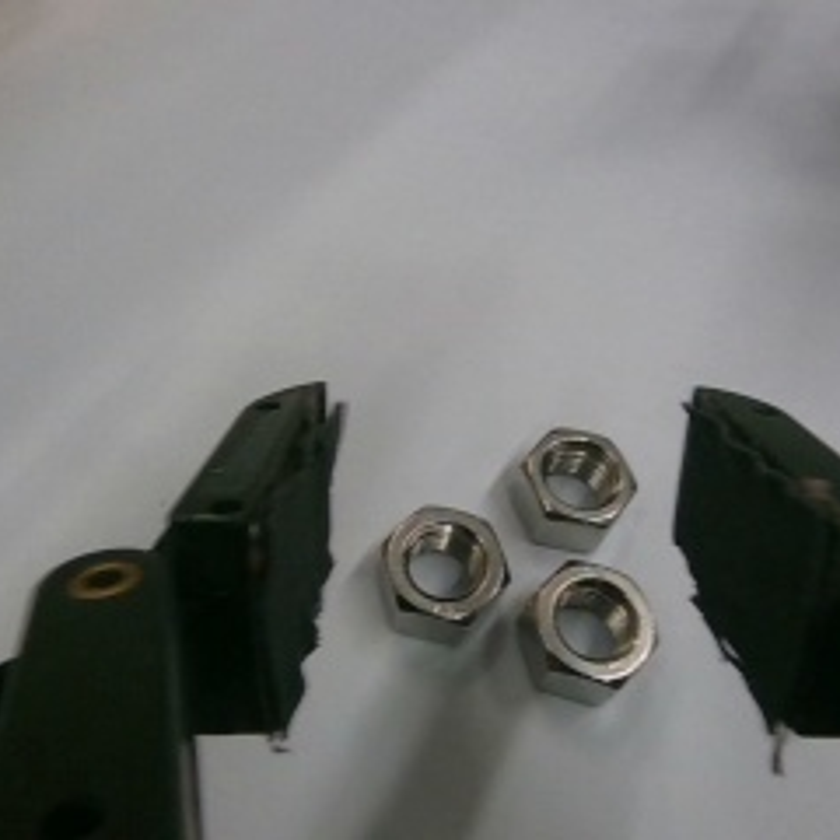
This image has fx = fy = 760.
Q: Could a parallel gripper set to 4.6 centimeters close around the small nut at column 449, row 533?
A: Yes
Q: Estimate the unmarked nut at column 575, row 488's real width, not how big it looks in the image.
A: Approx. 2.3 centimeters
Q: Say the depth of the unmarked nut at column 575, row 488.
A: Approx. 15.4 centimeters
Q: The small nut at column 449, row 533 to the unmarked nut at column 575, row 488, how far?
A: Approx. 3.0 centimeters
